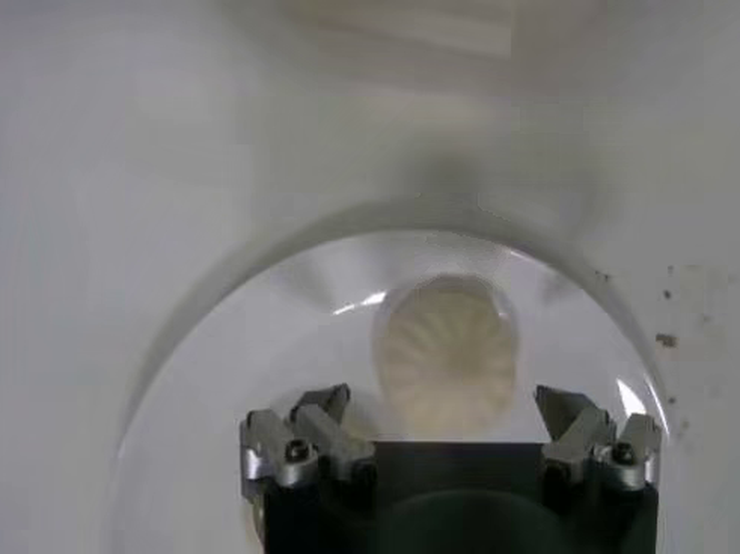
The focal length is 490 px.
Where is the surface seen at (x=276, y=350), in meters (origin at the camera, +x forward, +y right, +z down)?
(0.275, -0.050, 0.040)

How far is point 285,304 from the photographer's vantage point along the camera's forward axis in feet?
0.894

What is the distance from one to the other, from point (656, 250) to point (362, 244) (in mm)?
187

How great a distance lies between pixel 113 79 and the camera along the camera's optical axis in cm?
28.9

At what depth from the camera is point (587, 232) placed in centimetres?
29.5

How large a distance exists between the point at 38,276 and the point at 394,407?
8.10 inches

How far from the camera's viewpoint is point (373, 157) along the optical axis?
0.956ft

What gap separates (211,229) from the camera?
11.30 inches

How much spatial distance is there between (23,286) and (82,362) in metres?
0.051

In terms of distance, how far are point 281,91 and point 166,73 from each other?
0.208 feet

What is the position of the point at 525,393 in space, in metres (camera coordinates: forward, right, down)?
(0.284, 0.092, 0.069)

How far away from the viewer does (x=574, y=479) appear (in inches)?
5.45

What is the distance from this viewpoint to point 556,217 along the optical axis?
294mm

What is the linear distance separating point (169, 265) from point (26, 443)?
0.390ft

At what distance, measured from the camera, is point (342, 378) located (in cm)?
28.0

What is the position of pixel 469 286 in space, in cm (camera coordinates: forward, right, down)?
(28.0, 5.8, 0.6)

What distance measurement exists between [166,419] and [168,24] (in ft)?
0.718

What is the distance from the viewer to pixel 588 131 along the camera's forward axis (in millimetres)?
297
